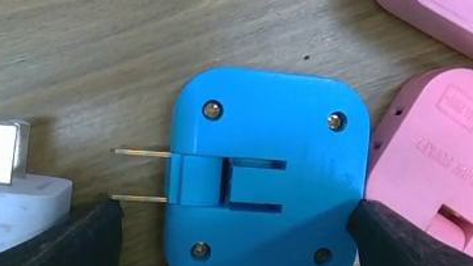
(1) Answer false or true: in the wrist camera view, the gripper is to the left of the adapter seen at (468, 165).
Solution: True
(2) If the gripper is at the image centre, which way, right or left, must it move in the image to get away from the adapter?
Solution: Left
